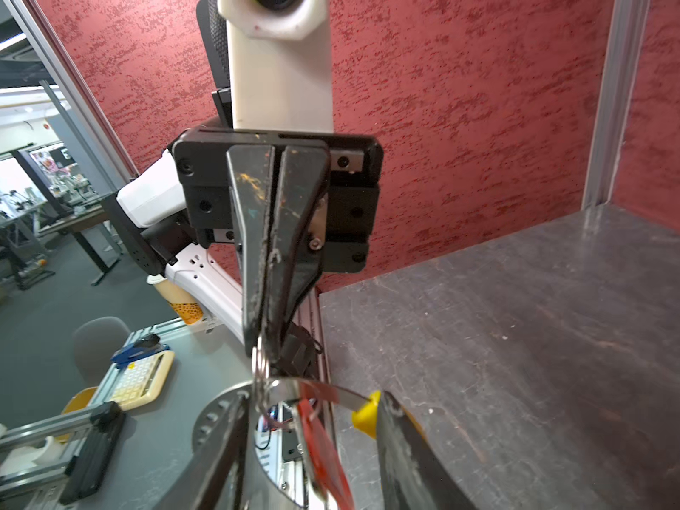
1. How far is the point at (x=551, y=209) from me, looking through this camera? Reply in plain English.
Somewhere near 79.2 centimeters.
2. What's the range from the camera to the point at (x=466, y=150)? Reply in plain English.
Looks like 67.8 centimeters.
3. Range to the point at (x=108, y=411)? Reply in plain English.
54.8 centimeters.
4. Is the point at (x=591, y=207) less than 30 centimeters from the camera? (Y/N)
N.
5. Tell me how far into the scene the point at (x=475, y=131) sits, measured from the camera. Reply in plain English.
Close to 66.1 centimeters.
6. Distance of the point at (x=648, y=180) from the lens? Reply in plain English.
It's 66.7 centimeters away.
